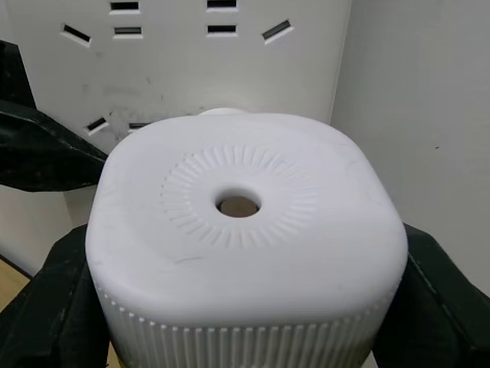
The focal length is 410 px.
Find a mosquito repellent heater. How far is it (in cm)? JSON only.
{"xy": [247, 237], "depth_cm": 6.9}
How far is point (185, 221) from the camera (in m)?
0.071
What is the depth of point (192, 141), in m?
0.090
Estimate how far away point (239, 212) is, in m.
0.081
